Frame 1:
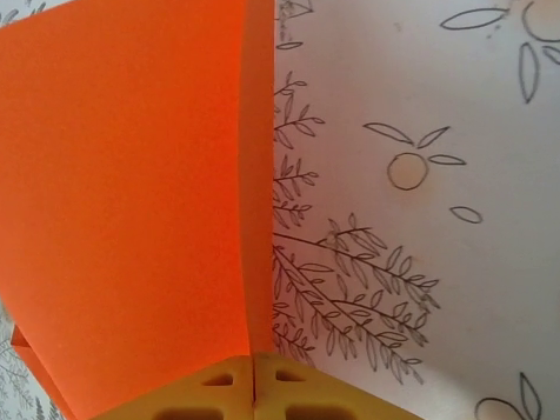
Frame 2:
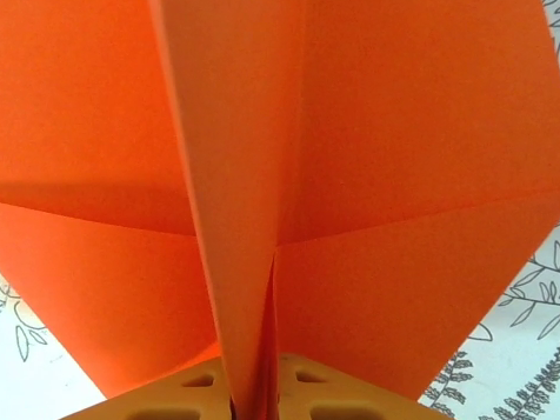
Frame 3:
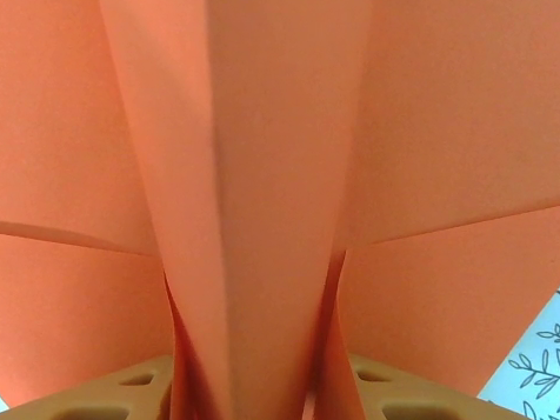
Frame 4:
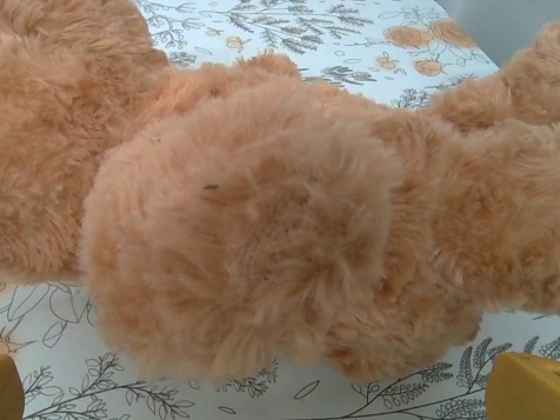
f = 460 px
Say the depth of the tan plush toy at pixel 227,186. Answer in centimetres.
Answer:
5.9 cm
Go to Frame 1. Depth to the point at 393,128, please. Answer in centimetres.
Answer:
10.0 cm
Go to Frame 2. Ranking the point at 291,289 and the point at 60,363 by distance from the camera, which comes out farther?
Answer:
The point at 60,363
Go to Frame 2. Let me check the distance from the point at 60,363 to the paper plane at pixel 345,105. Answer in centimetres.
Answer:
9.5 cm
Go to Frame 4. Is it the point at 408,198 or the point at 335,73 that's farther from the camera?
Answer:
The point at 335,73
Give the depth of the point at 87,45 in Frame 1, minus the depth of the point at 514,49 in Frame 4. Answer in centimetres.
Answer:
-34.3 cm
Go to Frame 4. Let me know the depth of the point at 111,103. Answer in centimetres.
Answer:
13.3 cm
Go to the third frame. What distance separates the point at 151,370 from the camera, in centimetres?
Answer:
8.1 cm
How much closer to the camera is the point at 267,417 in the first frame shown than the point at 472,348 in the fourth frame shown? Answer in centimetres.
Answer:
11.1 cm
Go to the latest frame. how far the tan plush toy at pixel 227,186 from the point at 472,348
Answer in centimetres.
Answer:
15.3 cm
